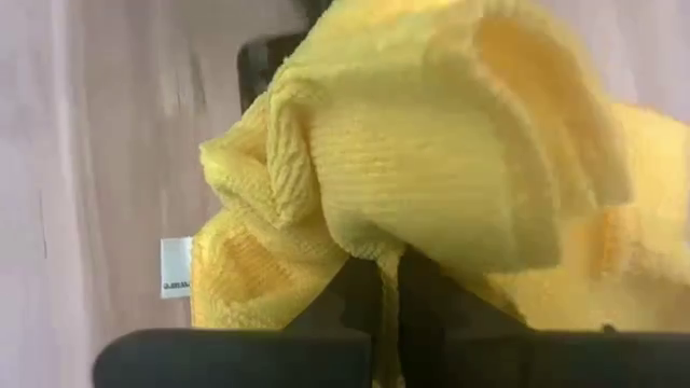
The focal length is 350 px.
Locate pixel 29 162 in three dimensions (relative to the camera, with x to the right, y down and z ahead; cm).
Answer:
(-14.0, -1.5, 15.3)

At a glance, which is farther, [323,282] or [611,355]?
[323,282]

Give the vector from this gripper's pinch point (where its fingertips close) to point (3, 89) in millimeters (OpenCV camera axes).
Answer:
(-157, -64, 40)

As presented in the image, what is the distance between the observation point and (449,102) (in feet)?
0.259

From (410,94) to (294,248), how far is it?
0.164 ft

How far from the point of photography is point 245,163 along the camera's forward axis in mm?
95

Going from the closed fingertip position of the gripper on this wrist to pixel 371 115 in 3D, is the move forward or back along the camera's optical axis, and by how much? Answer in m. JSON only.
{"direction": "back", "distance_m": 0.026}

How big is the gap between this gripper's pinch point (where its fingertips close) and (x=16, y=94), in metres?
0.171

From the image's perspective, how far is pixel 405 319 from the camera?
80 millimetres

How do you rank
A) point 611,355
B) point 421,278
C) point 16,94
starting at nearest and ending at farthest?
point 611,355 < point 421,278 < point 16,94

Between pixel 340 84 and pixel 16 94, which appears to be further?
pixel 16 94

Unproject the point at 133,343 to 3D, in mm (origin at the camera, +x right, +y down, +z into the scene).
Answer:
(-22, 15, 35)

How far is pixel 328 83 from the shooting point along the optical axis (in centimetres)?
8.2

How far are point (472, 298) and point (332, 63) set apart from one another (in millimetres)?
60

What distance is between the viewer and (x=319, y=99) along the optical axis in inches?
3.32

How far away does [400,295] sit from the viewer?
0.273 ft

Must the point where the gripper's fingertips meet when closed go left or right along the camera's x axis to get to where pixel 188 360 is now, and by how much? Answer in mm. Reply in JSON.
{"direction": "left", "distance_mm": 27}

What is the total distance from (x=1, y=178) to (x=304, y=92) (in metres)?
0.156

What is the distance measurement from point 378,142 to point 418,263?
0.103 ft

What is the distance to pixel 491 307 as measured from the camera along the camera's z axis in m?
0.066

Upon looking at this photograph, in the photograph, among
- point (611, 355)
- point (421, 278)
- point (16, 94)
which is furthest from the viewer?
point (16, 94)

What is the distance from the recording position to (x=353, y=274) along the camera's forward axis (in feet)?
0.267

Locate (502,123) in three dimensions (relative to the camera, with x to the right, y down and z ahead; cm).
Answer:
(3.5, -1.6, 7.8)

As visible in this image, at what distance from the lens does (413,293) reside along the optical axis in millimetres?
75

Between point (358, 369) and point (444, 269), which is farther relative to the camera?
point (444, 269)

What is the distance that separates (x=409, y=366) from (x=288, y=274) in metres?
0.040
